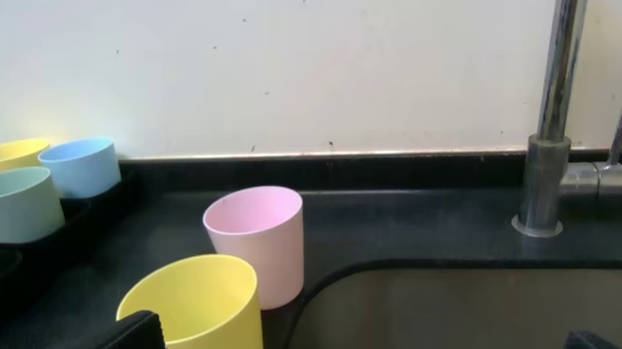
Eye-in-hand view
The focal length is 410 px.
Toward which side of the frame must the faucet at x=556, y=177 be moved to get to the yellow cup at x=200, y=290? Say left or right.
left

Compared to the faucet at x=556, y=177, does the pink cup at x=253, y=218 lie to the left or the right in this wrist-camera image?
left

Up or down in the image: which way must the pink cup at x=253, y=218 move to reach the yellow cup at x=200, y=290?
down

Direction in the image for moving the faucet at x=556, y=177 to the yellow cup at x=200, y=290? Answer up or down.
down

